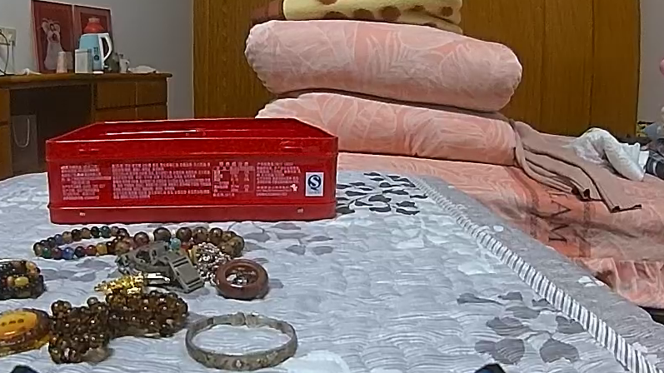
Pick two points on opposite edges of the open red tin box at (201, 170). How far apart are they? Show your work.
Actual size ≈ 24.1 cm
Opposite edges: (46, 173), (336, 169)
Size in the image = √((336 − 46)² + (173 − 169)²) = 290 px
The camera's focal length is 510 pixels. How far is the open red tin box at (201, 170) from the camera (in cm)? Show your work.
Depth = focal length × actual size ÷ size in the image = 510 × 24.1 ÷ 290 = 42.4 cm
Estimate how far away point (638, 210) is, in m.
0.790
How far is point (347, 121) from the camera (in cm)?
112.5
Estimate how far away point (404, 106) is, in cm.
110.7
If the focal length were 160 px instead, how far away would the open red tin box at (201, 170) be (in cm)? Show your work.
Depth = focal length × actual size ÷ size in the image = 160 × 24.1 ÷ 290 = 13.3 cm
